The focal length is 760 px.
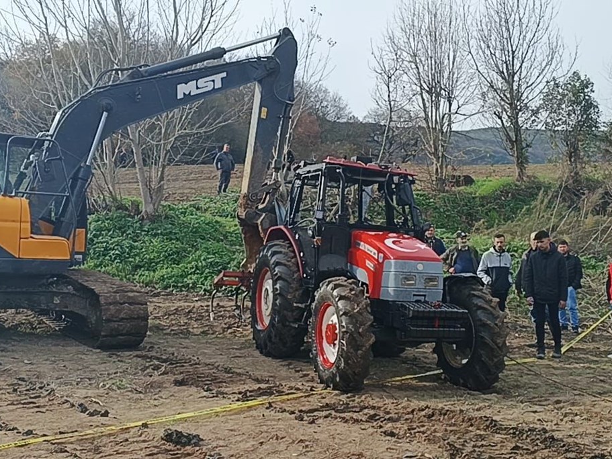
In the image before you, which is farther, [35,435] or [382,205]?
[382,205]

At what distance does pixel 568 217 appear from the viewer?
20.1 meters

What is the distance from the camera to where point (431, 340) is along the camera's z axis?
735 centimetres

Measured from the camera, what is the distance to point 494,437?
18.8ft

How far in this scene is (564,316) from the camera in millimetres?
12368

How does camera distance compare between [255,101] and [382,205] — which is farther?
[255,101]

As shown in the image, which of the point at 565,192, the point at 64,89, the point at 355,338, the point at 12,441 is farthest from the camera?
the point at 565,192

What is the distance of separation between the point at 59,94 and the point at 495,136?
14.1 meters

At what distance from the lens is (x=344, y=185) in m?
8.36

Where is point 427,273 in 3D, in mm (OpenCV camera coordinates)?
(1212, 435, 7626)

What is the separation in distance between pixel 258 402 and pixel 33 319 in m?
5.70

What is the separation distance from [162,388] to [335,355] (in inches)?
67.5

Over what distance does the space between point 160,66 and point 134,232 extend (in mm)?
8650

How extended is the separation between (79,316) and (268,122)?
11.9 ft

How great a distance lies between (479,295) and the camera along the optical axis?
25.0ft

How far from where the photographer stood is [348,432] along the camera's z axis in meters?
5.82

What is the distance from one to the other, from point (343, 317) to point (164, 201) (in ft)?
50.5

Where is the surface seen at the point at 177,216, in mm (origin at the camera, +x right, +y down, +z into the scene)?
(-3295, -343, 19492)

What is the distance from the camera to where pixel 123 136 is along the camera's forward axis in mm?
19591

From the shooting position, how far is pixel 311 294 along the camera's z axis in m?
8.56

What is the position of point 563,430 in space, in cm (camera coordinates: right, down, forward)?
(203, 158, 603)

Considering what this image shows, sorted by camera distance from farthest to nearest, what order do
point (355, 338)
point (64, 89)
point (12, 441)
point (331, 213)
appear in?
point (64, 89) > point (331, 213) > point (355, 338) > point (12, 441)

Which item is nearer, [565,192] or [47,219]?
[47,219]
